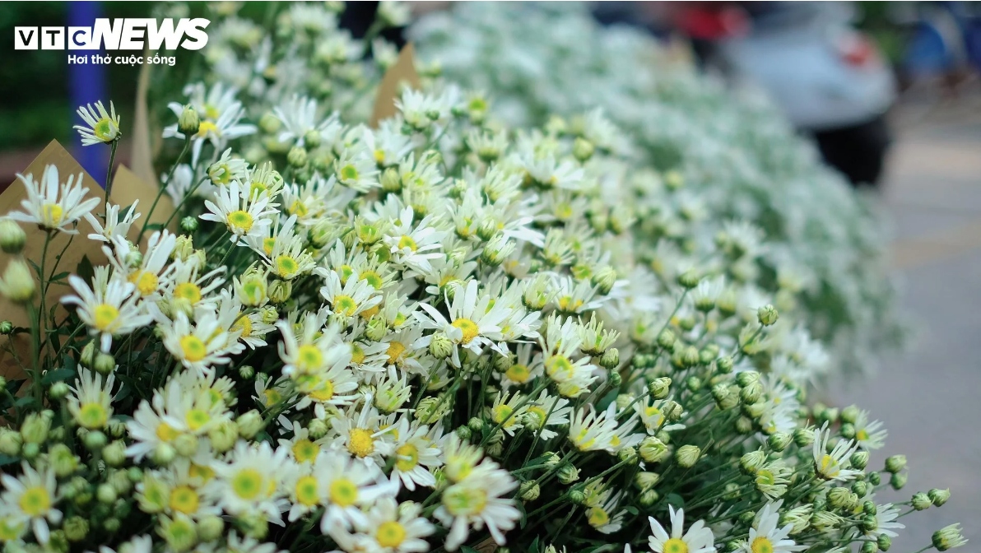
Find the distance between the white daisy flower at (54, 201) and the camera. 0.496 m
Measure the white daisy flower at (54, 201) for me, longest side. 0.035 m
